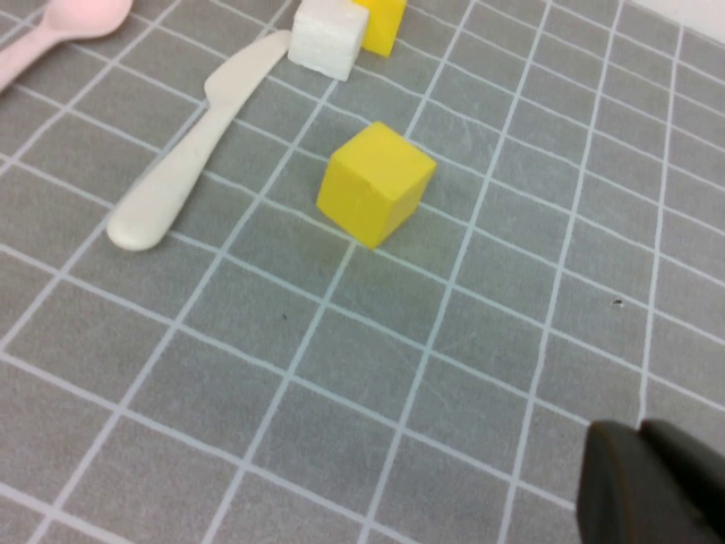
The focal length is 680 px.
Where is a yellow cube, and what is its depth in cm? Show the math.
Location: (377, 186)
Endpoints: (341, 226), (404, 139)
Apparent span = sqrt((404 - 341)^2 + (226 - 139)^2) = 107 px
True span ≈ 4.8 cm
Depth = focal length * true span / apparent span = 680 * 4.8 / 107 = 30.5 cm
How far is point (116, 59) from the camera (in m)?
0.343
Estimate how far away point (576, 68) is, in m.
0.443
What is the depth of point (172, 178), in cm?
30.0
